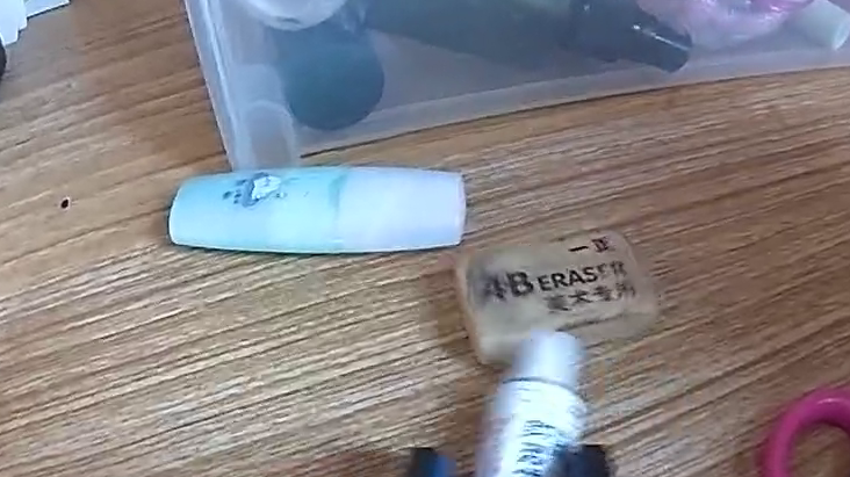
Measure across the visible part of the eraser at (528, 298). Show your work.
Actual size ≈ 4.0 cm
Edge pixels: (463, 315), (643, 270)
Size in pixels = sqrt((643 - 463)^2 + (315 - 270)^2) = 186 px
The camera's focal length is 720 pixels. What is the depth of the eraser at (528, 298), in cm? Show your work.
Depth = focal length * actual size / size in pixels = 720 * 4.0 / 186 = 15.5 cm
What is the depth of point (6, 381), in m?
0.138
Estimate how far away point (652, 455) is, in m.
0.137
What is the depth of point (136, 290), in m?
0.156
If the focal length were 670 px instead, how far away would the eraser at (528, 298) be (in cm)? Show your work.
Depth = focal length * actual size / size in pixels = 670 * 4.0 / 186 = 14.4 cm
